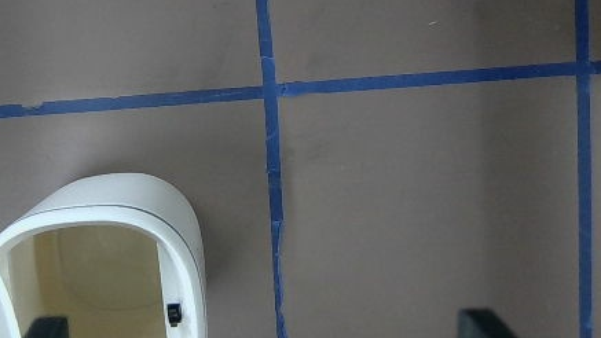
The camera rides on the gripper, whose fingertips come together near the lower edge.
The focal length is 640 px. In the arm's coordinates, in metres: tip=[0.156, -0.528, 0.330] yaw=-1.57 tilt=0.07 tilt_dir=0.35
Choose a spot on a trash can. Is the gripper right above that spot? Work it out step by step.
Trash can: pixel (101, 219)
Where the gripper would land: (239, 158)
Error right in the picture ≈ -0.080 m
Error up in the picture ≈ -0.016 m
Picture right, in the arm's axes = (cos(yaw), sin(yaw)) = (cos(-1.57), sin(-1.57)) = (0.001, -1.000)
Picture up, in the arm's axes = (-sin(yaw), cos(yaw)) = (1.000, 0.001)
Move = error right × picture right + error up × picture up = -0.080 × (0.001, -1.000) + (-0.016) × (1.000, 0.001) = (-0.016, 0.080) m
Target = tip + move = (0.156, -0.528) + (-0.016, 0.080) = (0.140, -0.448) m
Length of the move = √((-0.016)² + 0.080²) = 0.082 m
Lined up (within 0.02 m)? 0.082 ≥ 0.02, so no
